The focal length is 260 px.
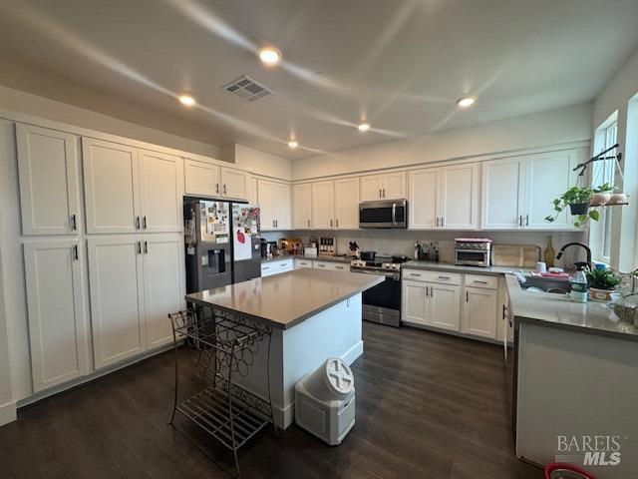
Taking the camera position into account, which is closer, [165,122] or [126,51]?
[126,51]

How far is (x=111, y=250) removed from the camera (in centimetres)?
244

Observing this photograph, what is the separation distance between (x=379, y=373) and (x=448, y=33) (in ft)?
9.07

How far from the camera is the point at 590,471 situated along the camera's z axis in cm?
134

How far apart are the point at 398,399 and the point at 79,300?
9.34 ft

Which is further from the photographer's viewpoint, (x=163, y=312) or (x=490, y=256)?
(x=490, y=256)

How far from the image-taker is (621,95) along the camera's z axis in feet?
6.67

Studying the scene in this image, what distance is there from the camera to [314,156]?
4637 mm

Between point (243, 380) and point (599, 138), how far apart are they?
4.07m

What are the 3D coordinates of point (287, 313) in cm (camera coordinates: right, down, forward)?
(-19, 45, 154)

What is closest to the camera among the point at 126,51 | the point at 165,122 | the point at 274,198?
the point at 126,51

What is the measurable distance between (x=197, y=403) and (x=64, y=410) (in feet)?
3.35

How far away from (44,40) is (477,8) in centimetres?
282

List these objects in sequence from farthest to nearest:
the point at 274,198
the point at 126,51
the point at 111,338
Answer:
the point at 274,198 → the point at 111,338 → the point at 126,51

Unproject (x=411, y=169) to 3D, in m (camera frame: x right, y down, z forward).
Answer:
(1.35, -1.03, 3.76)

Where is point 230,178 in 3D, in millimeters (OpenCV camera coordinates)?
(-1243, -864, 3617)

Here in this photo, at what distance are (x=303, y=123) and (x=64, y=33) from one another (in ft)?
6.89

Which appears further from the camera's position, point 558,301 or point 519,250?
point 519,250

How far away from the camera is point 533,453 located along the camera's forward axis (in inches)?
59.2

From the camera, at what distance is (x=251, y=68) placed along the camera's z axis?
2.05 metres

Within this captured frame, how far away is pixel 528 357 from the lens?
149 cm

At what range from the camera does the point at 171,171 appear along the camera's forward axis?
2.92m

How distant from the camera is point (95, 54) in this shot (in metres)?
1.91
